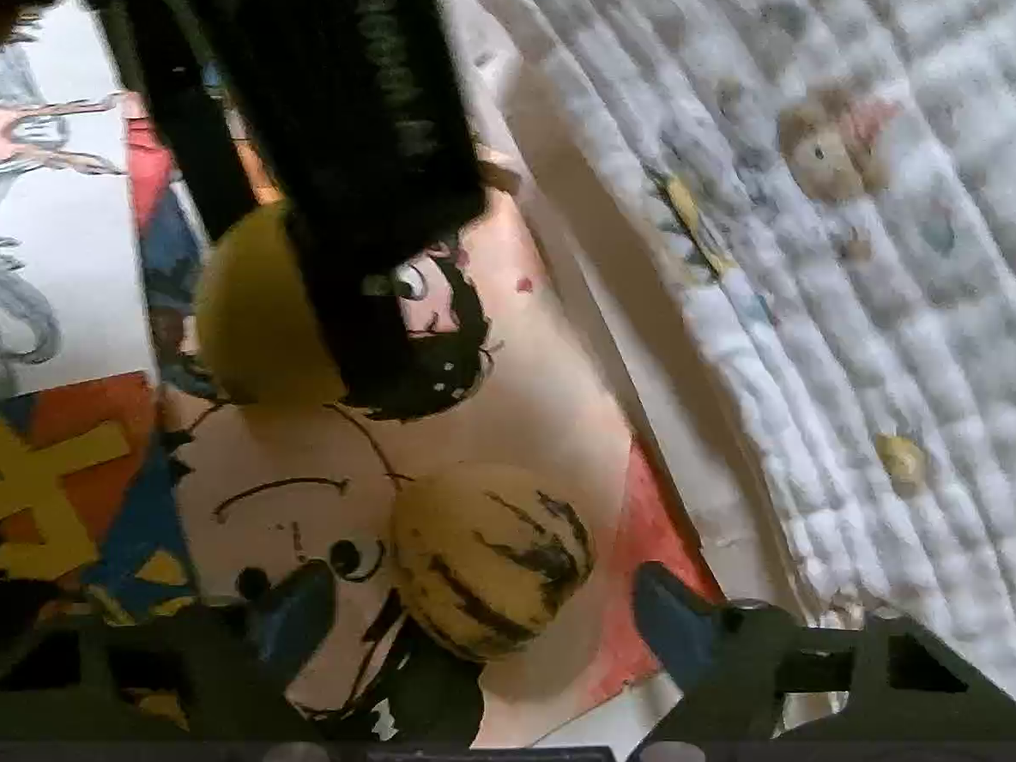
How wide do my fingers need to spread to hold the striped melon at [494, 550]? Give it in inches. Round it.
2in

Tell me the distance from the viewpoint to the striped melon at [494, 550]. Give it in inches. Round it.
6in

